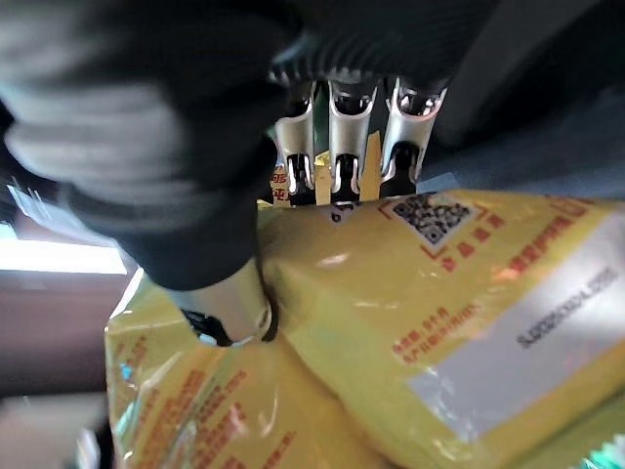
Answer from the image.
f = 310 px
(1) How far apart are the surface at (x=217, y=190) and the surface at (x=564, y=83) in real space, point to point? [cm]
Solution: 20.8
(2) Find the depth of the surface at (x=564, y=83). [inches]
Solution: 6.5
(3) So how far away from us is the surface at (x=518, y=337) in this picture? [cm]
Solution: 6.7
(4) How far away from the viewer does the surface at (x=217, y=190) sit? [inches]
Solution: 2.4
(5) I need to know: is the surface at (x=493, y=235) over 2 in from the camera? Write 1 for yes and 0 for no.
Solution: 1
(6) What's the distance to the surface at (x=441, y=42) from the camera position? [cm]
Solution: 6.5
